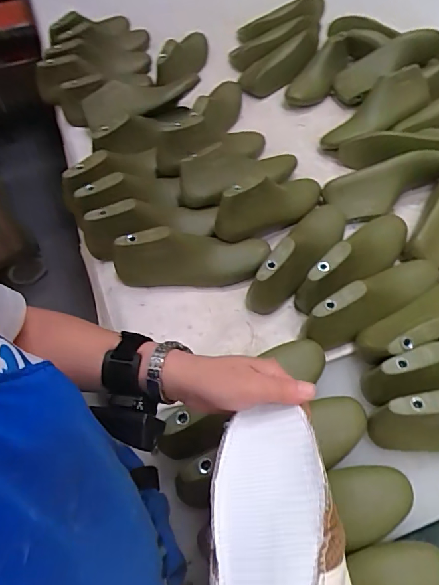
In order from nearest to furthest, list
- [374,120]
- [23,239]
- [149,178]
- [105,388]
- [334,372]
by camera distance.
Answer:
1. [105,388]
2. [334,372]
3. [149,178]
4. [374,120]
5. [23,239]

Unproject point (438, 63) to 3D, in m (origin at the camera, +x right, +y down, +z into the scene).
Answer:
(0.495, -0.517, 0.959)

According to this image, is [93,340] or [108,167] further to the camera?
[108,167]

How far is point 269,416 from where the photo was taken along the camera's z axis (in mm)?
346

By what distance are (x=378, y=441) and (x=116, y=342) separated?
379 mm

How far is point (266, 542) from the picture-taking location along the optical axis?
0.29 m

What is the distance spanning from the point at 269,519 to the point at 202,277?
0.45 metres

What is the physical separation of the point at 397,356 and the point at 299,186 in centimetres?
39.1

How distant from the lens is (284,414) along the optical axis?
34.1 cm

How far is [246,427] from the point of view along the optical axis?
34.8cm

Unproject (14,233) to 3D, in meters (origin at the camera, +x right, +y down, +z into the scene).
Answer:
(-0.619, -0.178, 1.293)

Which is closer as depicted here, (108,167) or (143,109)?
(108,167)

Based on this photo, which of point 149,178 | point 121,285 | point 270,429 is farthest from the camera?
point 149,178

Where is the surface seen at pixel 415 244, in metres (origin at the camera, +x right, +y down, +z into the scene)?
(0.333, -0.081, 0.722)

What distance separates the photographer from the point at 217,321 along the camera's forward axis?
69.6cm

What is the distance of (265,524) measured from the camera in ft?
0.99

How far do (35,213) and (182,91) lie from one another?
3.739 ft

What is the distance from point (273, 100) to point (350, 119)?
18.0 cm

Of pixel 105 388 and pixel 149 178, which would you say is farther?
pixel 149 178

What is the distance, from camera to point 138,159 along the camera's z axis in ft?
2.67

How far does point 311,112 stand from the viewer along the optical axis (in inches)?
37.97

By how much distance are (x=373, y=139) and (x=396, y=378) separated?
50.6 centimetres

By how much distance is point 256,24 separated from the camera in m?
1.08
